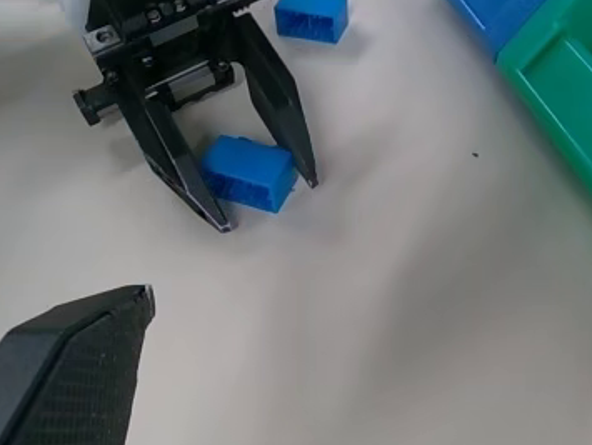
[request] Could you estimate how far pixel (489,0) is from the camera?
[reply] Estimated at 266 mm.
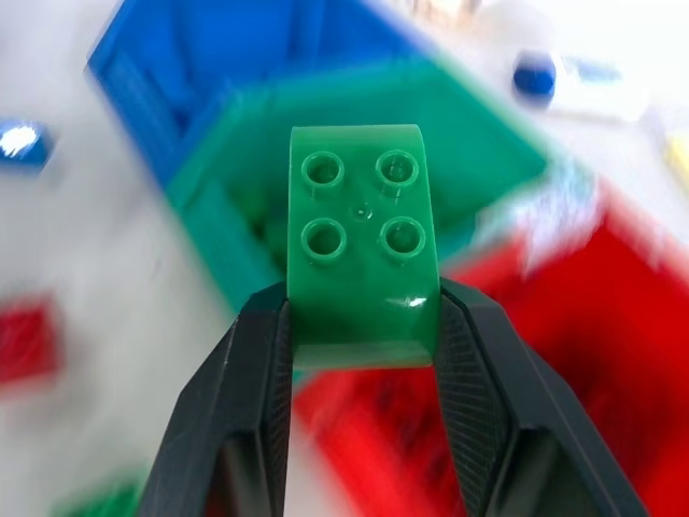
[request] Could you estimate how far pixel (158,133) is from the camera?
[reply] Estimated at 222 mm.
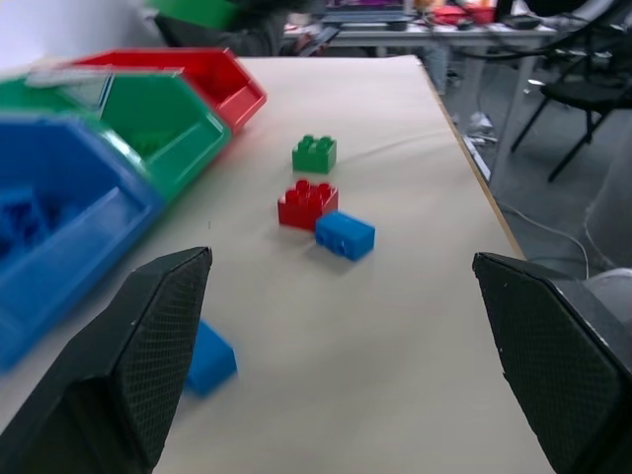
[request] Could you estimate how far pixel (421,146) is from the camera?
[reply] Estimated at 380 mm.
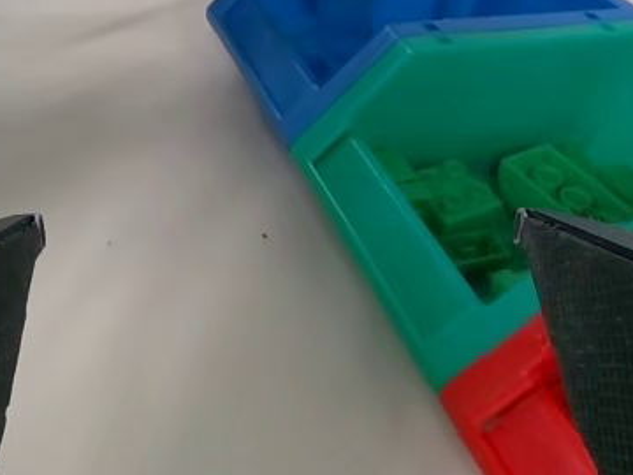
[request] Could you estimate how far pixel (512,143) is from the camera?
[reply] Estimated at 327 mm.
